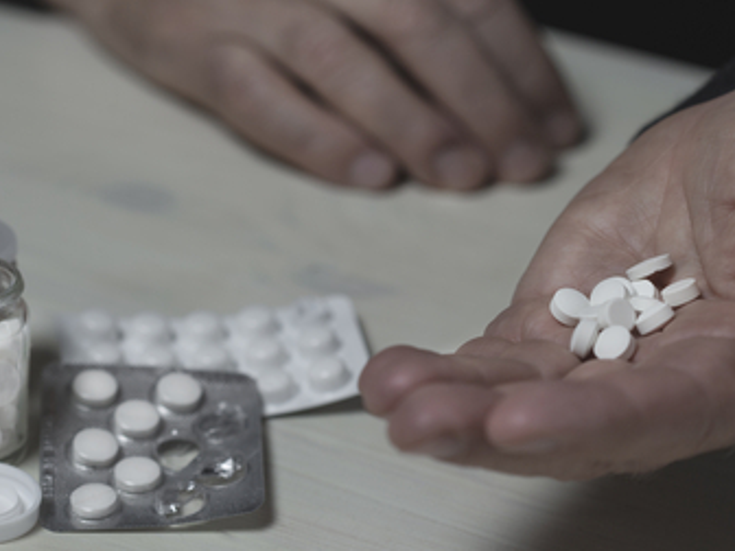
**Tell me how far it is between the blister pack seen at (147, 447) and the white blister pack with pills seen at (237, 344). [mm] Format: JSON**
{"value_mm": 52}

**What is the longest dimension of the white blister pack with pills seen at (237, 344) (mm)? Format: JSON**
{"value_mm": 87}

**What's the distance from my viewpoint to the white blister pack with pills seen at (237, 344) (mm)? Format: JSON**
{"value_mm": 449}

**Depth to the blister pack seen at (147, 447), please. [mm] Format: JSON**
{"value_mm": 406}

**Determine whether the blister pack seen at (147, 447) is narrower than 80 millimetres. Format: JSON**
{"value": true}

